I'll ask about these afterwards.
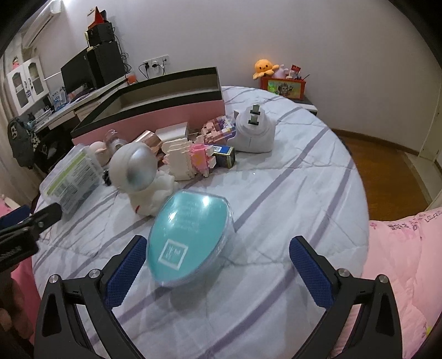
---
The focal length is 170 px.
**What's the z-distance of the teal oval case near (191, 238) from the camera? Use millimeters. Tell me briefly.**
Around 99 millimeters.

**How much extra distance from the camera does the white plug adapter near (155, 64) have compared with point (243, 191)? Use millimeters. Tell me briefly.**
Roughly 923 millimeters farther from the camera.

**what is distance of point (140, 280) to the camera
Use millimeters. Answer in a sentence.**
The camera is 110 millimeters from point (140, 280).

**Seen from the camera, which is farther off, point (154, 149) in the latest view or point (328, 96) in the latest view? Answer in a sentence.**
Point (328, 96) in the latest view, it's more distant.

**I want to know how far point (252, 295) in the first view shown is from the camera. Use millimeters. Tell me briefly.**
Depth: 98 millimeters.

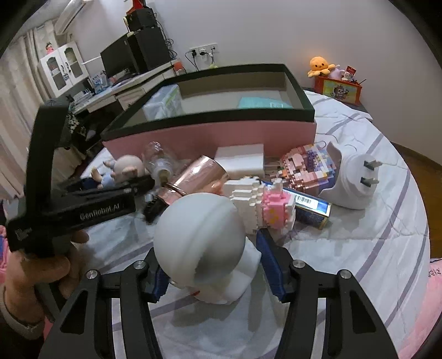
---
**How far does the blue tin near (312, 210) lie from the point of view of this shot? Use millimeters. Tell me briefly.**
Roughly 110 millimeters.

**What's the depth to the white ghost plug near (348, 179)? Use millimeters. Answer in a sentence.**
The white ghost plug near (348, 179) sits about 96 millimeters away.

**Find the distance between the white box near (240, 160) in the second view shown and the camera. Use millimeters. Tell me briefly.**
Roughly 157 millimeters.

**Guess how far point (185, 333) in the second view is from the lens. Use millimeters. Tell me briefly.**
Maybe 88 millimeters.

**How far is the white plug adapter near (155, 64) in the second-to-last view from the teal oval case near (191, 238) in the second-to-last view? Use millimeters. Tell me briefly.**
Roughly 1549 millimeters in a straight line.

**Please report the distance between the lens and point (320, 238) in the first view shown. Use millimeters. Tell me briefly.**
Roughly 117 millimeters from the viewpoint.

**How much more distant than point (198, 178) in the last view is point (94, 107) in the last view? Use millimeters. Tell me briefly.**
Roughly 1012 millimeters farther from the camera.

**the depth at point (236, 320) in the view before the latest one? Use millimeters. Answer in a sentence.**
Its depth is about 88 millimeters.

